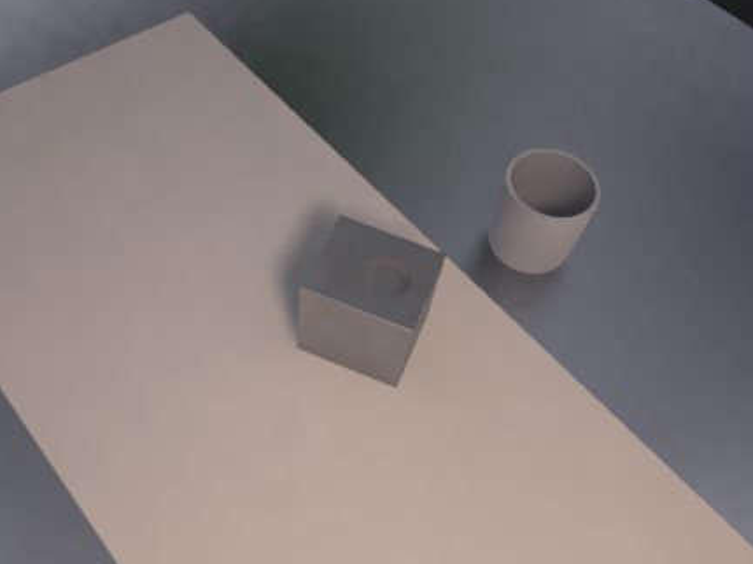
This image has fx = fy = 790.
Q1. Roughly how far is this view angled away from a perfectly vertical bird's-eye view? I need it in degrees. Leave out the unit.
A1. 35

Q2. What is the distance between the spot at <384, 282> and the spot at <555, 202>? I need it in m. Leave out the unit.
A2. 0.170

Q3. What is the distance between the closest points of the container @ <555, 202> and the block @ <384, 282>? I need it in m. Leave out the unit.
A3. 0.069

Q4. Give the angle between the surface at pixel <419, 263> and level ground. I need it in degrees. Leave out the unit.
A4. 0

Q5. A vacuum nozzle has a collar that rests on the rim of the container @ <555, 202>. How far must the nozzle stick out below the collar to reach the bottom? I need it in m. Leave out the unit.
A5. 0.059

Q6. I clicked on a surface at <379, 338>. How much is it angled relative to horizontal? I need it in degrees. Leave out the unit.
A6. 90

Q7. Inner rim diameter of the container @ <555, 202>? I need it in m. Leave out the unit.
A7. 0.055

